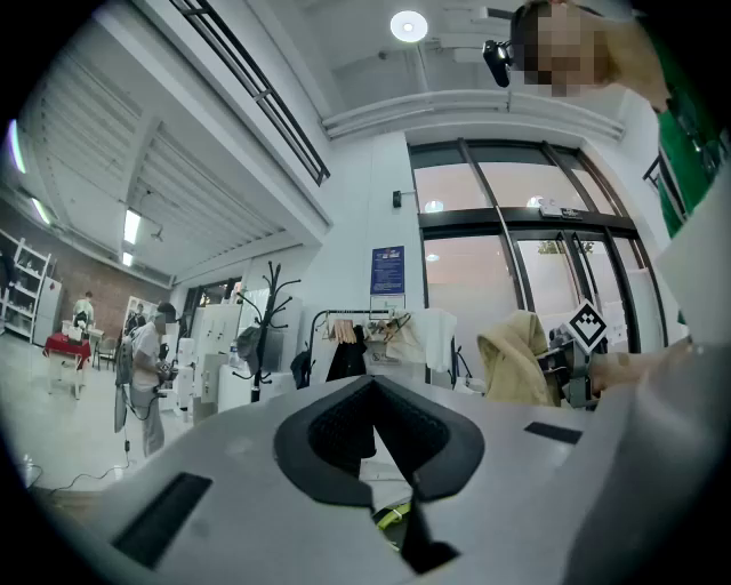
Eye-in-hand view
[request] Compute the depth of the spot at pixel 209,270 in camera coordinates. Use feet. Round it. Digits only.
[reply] 9
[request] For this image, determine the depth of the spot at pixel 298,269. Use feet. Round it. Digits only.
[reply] 6
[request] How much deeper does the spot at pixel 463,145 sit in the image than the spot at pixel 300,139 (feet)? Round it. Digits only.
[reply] 1
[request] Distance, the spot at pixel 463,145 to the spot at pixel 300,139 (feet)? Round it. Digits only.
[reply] 8
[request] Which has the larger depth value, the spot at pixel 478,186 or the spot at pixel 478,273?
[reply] spot at pixel 478,186
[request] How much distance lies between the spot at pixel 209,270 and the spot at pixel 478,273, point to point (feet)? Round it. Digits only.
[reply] 14
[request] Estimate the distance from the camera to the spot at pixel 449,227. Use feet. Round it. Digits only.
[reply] 6
